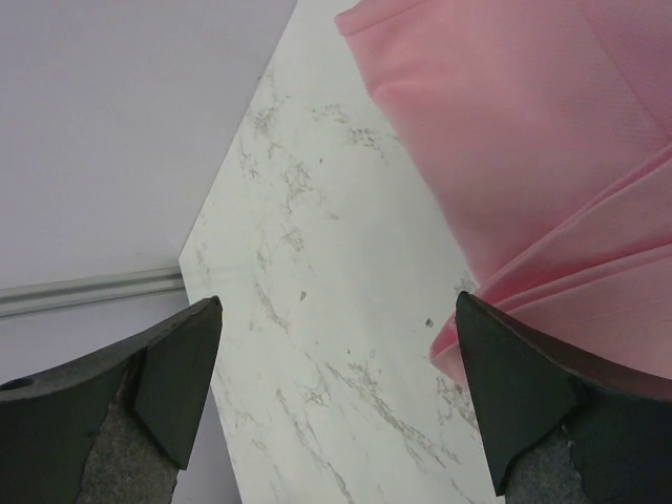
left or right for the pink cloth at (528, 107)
right
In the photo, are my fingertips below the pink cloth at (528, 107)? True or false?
True.
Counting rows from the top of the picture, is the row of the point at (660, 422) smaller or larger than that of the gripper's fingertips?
Larger.
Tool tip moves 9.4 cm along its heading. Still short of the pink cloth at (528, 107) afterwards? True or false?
False.
